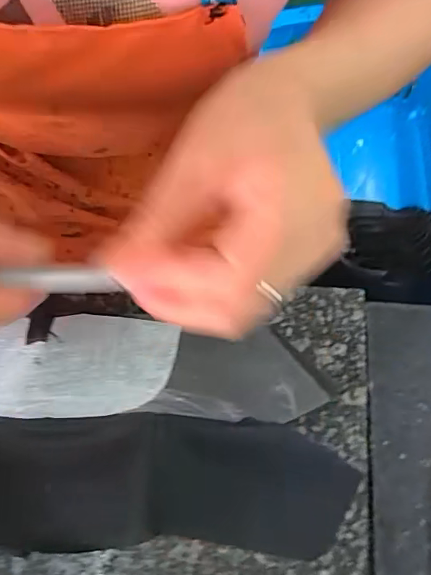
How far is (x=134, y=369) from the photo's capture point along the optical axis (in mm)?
266

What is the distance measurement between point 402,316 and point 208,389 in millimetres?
129

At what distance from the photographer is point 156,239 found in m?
0.171

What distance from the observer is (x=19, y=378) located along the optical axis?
9.49 inches

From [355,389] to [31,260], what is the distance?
20.8cm

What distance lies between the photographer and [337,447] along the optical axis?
0.285m

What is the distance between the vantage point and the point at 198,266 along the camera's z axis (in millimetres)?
162

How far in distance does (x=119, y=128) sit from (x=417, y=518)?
28.8 centimetres

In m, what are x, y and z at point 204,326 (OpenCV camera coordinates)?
(-0.007, 0.016, 0.177)

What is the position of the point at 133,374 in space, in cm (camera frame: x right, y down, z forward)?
(-5.0, 5.2, 26.5)

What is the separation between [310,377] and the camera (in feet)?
0.927

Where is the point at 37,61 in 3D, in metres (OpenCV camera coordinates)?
(-0.088, -0.107, 0.224)

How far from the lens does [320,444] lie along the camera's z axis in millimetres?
283

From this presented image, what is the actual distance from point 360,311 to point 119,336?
15.1cm

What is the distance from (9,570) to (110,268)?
0.191m

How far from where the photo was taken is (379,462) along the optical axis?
288mm

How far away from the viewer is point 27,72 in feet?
0.757
